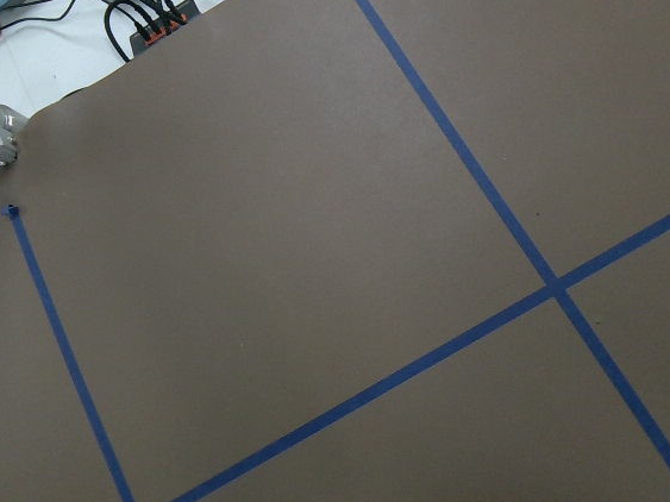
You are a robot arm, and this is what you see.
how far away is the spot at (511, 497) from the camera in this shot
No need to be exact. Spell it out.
Forty-one centimetres
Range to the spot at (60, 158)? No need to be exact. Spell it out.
Fifty-five centimetres
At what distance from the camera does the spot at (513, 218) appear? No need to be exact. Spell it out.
Forty-five centimetres
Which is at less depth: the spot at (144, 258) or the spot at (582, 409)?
The spot at (582, 409)
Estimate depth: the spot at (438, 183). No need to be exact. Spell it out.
Forty-seven centimetres
